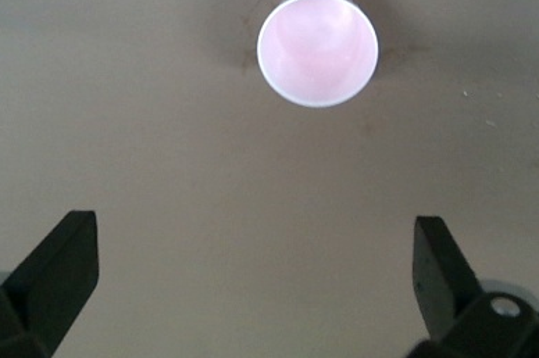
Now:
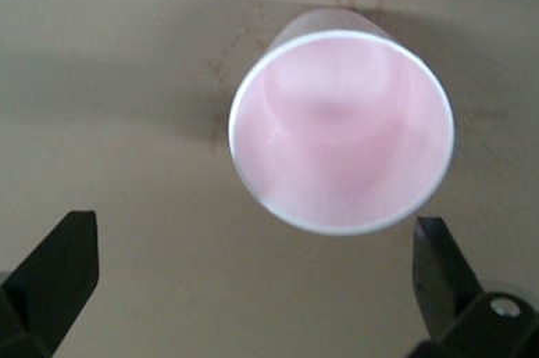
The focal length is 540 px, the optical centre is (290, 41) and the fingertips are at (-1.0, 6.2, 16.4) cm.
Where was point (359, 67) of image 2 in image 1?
[332, 17]
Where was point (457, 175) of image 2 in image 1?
[399, 88]
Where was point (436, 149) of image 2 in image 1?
[371, 59]
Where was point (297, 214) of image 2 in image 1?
[296, 96]
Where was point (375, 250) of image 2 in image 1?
[347, 133]
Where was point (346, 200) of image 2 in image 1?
[323, 90]
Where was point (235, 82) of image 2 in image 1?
[258, 27]
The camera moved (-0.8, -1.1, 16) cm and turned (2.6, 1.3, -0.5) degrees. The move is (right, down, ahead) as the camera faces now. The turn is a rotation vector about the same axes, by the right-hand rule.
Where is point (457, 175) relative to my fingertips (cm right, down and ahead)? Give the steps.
In image 1: (399, 88)
Lens distortion: small
Without the rotation = (399, 88) rotated by (-2.6, -1.3, 0.5) degrees = (386, 113)
Parallax in x = 386 - 457 = -71 px
Pixels from centre = 386 - 290 = 96 px
Depth = (focal length × move right - pixels from centre × move ahead) / parallax = (540 × (-0.8) - 96 × 16) / (-71) = (-432 - 1536) / (-71) = -1968 / (-71) = 27.7 cm
Right of the camera = (x - centre x) × depth / focal length = (457 - 290) × 27.7 / 540 = 8.6 cm
Down from the camera = (y - centre y) × depth / focal length = (175 - 41) × 27.7 / 540 = 6.9 cm
Offset = (right, down, depth) - fingertips = (8.6, 6.9, 27.7) - (-1.0, 6.2, 16.4) = (9.6, 0.7, 11.3) cm
Between the fingers? no
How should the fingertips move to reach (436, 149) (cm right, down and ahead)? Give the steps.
In image 1: (371, 59)
Lens distortion: small
Without the rotation = (371, 59) rotated by (-2.6, -1.3, 0.5) degrees = (358, 84)
Parallax in x = 358 - 436 = -78 px
Pixels from centre = 358 - 290 = 68 px
Depth = (focal length × move right - pixels from centre × move ahead) / parallax = (540 × (-0.8) - 68 × 16) / (-78) = (-432 - 1088) / (-78) = -1520 / (-78) = 19.5 cm
Right of the camera = (x - centre x) × depth / focal length = (436 - 290) × 19.5 / 540 = 5.3 cm
Down from the camera = (y - centre y) × depth / focal length = (149 - 41) × 19.5 / 540 = 3.9 cm
Offset = (right, down, depth) - fingertips = (5.3, 3.9, 19.5) - (-1.0, 6.2, 16.4) = (6.3, -2.3, 3.1) cm
Between the fingers? no
